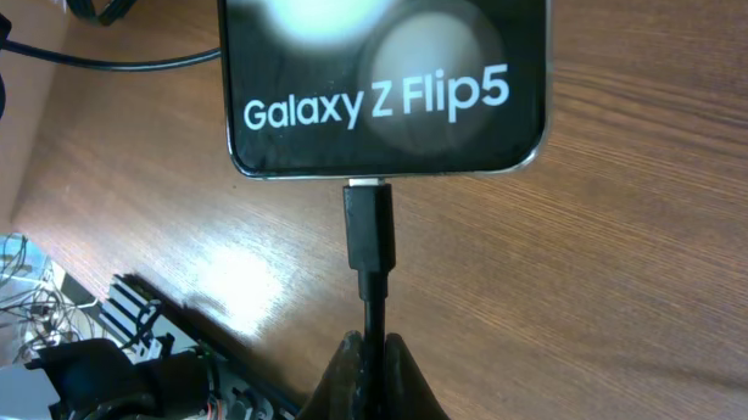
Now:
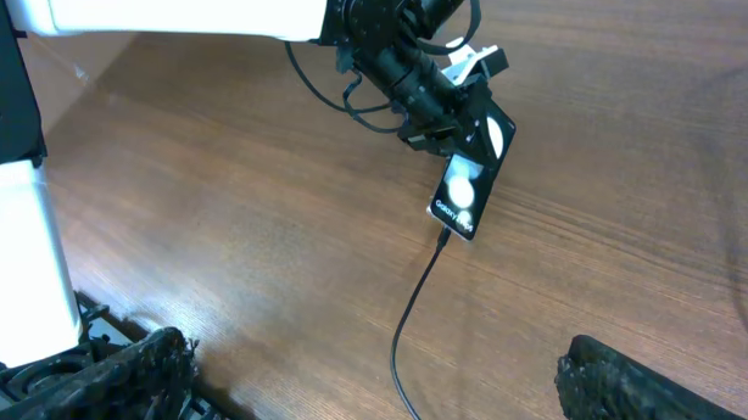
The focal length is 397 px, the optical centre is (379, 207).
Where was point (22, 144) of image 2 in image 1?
moved
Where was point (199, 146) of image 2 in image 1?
[211, 78]
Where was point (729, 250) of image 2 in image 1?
out of view
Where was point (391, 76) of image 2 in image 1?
out of view
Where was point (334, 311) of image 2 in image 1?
[426, 301]
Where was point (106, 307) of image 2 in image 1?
[164, 294]
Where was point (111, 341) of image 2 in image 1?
[175, 343]
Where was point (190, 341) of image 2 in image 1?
[259, 335]
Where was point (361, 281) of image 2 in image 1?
[457, 260]
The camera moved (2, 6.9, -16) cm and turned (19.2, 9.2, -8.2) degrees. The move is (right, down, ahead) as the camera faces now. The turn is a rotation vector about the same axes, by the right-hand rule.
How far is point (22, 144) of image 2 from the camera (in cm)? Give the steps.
Same point in image 1: it moved, so can't triangulate
Estimated depth: about 21.2 cm
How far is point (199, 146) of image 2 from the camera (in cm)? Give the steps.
Same point in image 1: (211, 78)
Lens distortion: small
Corrected for the turn = (211, 78) rotated by (-19.2, -9.2, 8.2) degrees = (155, 183)
Shift in x = 155 - 199 = -44 px
Pixels from centre = 155 - 379 = -224 px
Depth = (focal length * move right - pixels from centre * move ahead) / shift = (397 * 2 - (-224) * (-16)) / (-44) = (794 - 3584) / (-44) = -2790 / (-44) = 63.4 cm
